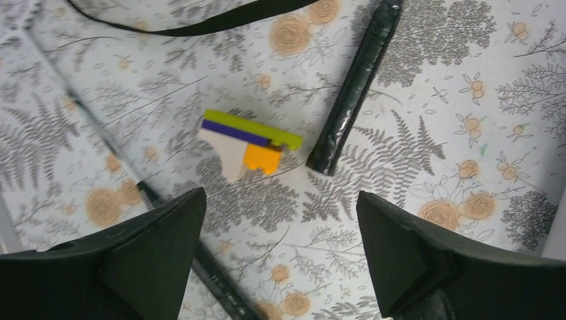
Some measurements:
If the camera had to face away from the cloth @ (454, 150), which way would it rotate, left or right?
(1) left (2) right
(1)
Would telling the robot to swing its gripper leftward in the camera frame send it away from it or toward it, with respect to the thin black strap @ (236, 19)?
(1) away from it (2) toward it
(2)
